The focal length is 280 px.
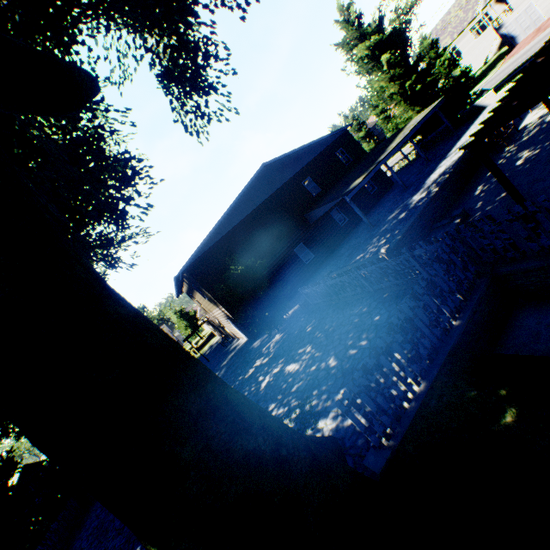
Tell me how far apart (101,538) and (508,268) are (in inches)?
713

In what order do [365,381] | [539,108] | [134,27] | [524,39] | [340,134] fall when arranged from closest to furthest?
[365,381], [134,27], [539,108], [340,134], [524,39]

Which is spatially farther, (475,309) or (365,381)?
(475,309)

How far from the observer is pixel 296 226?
2238 centimetres

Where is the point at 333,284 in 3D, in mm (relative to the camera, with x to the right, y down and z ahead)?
(2548, 396, 12078)

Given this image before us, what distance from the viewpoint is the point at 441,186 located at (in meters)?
13.9

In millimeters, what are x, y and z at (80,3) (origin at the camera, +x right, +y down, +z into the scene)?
(-6348, -8871, 8969)

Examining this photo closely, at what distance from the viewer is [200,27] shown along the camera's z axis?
1348cm

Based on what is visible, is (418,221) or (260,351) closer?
(418,221)

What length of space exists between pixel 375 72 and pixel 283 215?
16399 millimetres

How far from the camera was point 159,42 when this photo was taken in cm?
1181

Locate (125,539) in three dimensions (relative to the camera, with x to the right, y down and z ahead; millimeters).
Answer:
(-5500, 9692, 10086)

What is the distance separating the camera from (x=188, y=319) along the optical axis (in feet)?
141

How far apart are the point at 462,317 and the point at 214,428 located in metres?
5.65

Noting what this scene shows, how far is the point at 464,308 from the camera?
605 cm

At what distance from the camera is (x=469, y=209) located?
12367mm

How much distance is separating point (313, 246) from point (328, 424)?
17.2 meters

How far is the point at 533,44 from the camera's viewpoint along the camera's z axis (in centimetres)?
2973

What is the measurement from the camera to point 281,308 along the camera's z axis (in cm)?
1492

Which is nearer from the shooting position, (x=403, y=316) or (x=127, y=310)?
(x=127, y=310)

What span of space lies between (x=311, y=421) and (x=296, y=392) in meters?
1.81

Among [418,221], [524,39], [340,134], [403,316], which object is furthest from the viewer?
[524,39]

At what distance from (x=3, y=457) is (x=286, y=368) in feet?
87.8
